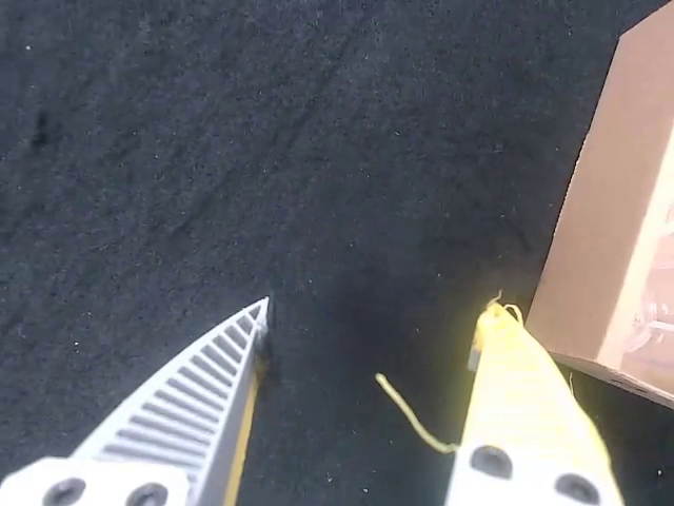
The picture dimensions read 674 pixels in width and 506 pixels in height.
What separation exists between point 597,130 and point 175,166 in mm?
185

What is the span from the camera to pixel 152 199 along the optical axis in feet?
0.63

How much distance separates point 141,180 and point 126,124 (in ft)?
0.08

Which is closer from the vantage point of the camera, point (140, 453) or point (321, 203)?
point (140, 453)

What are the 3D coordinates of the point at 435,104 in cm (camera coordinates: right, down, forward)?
(4.9, -6.4, 21.3)

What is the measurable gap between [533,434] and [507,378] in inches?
0.69

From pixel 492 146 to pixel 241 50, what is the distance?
117 millimetres

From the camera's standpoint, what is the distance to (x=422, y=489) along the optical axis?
197 millimetres

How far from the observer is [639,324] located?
21.6 cm

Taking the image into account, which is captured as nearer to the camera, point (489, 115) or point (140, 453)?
point (140, 453)

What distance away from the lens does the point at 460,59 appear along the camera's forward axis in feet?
0.71

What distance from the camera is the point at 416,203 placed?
0.681 feet

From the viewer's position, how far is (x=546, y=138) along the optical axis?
219 mm

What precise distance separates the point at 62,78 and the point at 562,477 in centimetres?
21.1

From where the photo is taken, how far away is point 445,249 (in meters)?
0.21

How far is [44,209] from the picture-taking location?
18.5 cm

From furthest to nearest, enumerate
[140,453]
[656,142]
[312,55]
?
[312,55] > [656,142] > [140,453]

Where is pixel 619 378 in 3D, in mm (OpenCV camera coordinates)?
(106, 47, 172)

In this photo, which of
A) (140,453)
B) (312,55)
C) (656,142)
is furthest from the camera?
(312,55)

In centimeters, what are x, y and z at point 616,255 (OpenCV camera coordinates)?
(10.4, 0.3, 17.1)

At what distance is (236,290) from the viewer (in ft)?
0.63

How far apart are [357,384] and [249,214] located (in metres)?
0.08

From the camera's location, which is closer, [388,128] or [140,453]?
[140,453]
